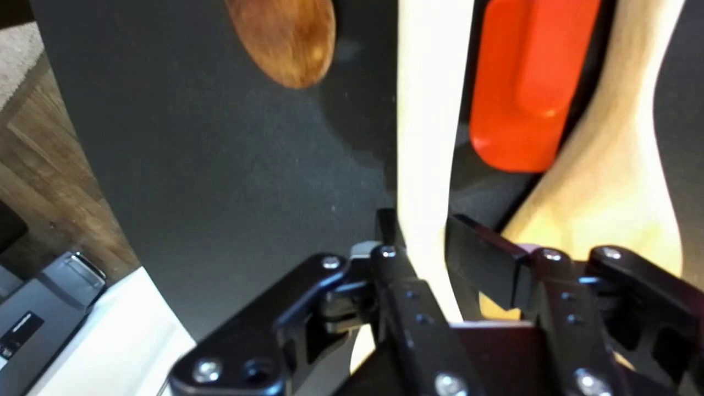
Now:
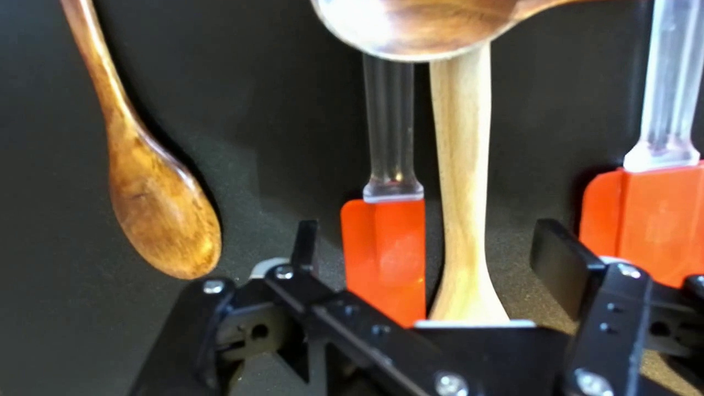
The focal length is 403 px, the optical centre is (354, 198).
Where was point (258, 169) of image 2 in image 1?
out of view
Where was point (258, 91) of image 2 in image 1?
out of view
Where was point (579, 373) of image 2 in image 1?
on the gripper
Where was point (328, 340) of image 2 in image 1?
on the gripper
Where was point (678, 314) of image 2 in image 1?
on the gripper
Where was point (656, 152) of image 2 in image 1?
out of view
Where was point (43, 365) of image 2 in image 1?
[144, 179]
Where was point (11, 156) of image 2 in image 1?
out of view
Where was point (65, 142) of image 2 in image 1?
out of view
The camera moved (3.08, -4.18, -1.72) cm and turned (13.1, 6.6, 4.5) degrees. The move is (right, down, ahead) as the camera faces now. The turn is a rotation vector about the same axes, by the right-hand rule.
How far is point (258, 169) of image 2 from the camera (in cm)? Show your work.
In image 1: out of view, so can't triangulate
Depth ≈ 17.4 cm
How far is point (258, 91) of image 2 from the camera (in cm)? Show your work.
In image 1: out of view, so can't triangulate
Depth ≈ 16.2 cm
